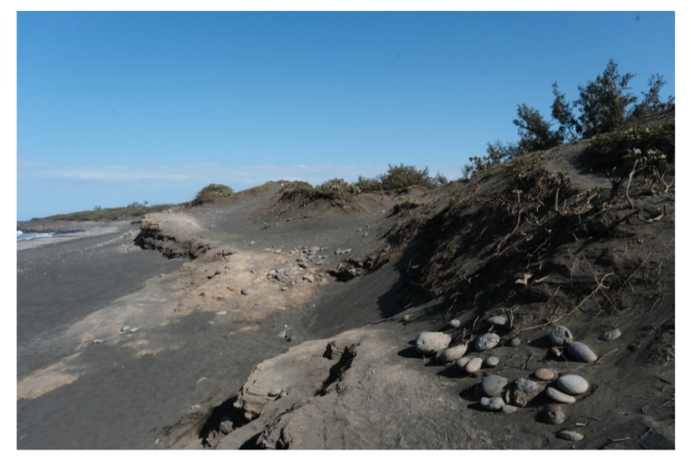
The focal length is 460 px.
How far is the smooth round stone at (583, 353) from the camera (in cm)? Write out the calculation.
Edges: (566, 345), (596, 360)
True span ≈ 28.5 cm
Apparent span = √((596 − 566)² + (360 − 345)²) = 34 px
Depth = focal length × true span / apparent span = 460 × 28.5 / 34 = 385.6 cm
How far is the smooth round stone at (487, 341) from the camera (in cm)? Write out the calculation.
Edges: (474, 345), (500, 338)
True span ≈ 26.7 cm
Apparent span = √((500 − 474)² + (345 − 338)²) = 27 px
Depth = focal length × true span / apparent span = 460 × 26.7 / 27 = 454.9 cm
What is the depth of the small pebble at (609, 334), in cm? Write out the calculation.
Edges: (600, 339), (621, 331)
True span ≈ 20.0 cm
Apparent span = √((621 − 600)² + (339 − 331)²) = 22 px
Depth = focal length × true span / apparent span = 460 × 20.0 / 22 = 418.2 cm
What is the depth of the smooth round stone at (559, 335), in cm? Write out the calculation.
Edges: (548, 337), (573, 337)
True span ≈ 23.1 cm
Apparent span = 573 − 548 = 25 px
Depth = focal length × true span / apparent span = 460 × 23.1 / 25 = 425.0 cm
